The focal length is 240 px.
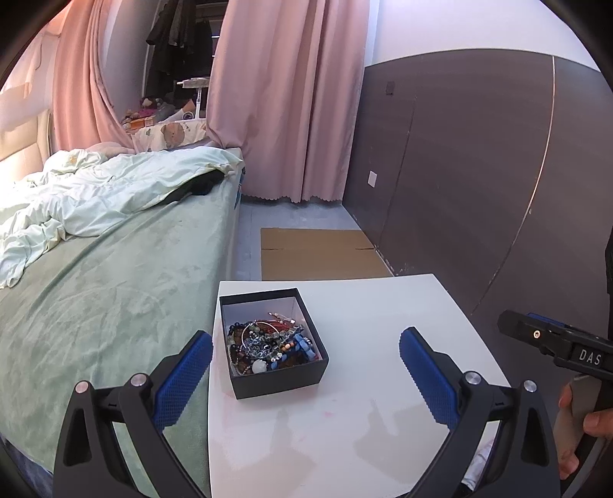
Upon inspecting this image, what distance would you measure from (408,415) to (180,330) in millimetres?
331

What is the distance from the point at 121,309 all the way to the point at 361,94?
1866 mm

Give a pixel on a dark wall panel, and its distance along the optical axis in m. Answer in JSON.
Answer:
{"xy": [479, 172], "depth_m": 0.620}

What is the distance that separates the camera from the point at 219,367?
26.0 centimetres

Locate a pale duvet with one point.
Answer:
(96,199)

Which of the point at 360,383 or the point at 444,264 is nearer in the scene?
the point at 360,383

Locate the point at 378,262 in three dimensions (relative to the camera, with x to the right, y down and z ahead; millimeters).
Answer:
(407, 1, 1292)

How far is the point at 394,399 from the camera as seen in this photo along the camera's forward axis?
24.9cm

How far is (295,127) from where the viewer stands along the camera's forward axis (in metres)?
1.415

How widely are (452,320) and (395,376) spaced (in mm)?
180

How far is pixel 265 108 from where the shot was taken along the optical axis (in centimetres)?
133.6

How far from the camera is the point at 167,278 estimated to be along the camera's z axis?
375 mm

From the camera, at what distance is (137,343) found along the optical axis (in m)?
0.258

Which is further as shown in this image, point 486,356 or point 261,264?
point 261,264

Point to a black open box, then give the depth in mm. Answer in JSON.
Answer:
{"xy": [280, 379], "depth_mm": 224}

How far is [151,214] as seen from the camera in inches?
22.05

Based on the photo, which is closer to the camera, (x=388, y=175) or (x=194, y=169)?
(x=194, y=169)

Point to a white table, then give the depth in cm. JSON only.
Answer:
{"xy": [364, 421], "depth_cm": 22.3}

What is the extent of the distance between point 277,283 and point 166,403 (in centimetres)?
34.9

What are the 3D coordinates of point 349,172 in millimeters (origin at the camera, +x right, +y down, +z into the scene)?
(340, -705, 1725)

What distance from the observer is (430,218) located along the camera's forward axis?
92.0 centimetres
